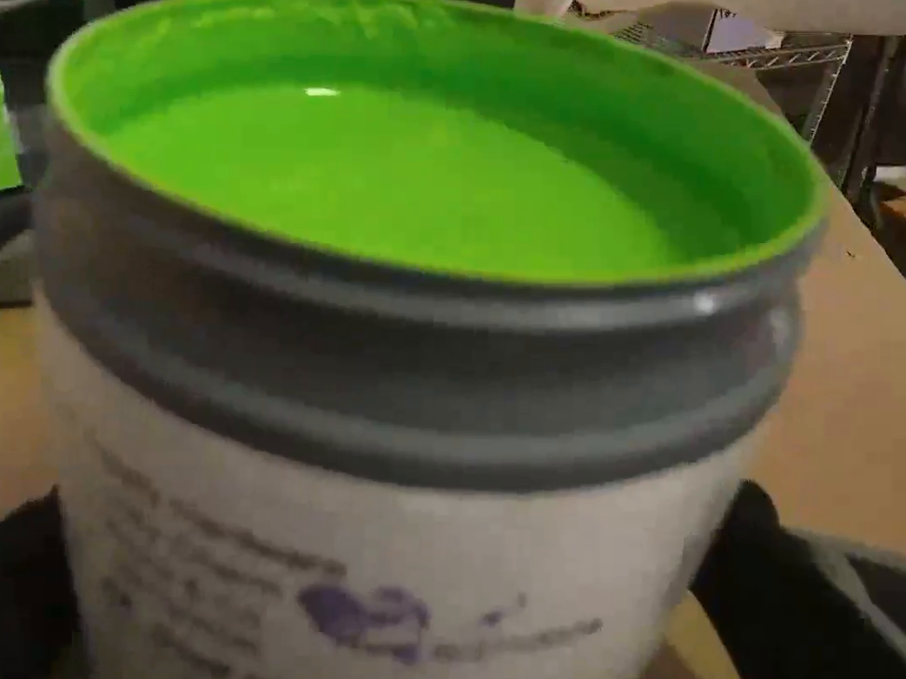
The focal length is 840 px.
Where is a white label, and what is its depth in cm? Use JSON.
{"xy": [363, 672], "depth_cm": 6.7}
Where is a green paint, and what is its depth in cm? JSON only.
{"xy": [656, 181], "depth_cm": 9.4}
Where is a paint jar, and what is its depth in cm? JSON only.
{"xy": [417, 319], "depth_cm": 5.2}
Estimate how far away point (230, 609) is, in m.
0.066
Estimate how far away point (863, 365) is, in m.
0.191
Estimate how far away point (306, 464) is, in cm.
5.7
